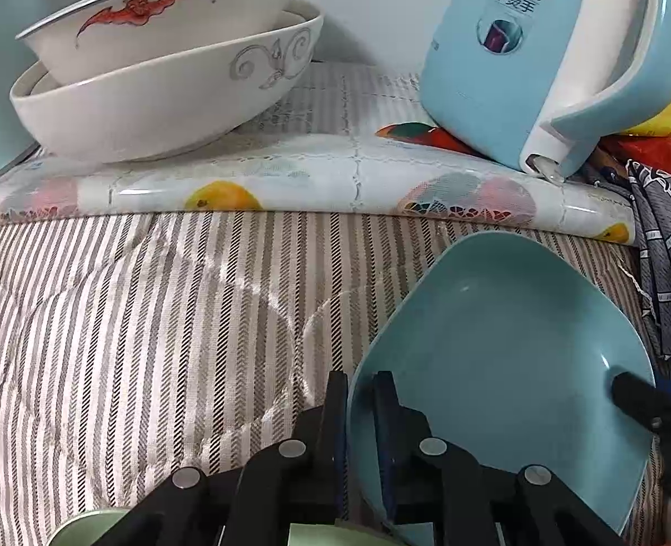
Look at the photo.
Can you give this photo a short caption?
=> Gripper at a teal plate on striped fabric
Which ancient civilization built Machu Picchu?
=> The Inca
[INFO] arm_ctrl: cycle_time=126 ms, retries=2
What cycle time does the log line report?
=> 126 ms
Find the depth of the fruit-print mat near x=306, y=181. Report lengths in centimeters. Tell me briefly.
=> Roughly 15.4 centimeters.
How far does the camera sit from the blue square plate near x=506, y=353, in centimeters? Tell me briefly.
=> Looks like 14.1 centimeters.
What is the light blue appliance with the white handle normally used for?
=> It is normally used for boiling water.
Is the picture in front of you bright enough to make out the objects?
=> Yes, it's well lit
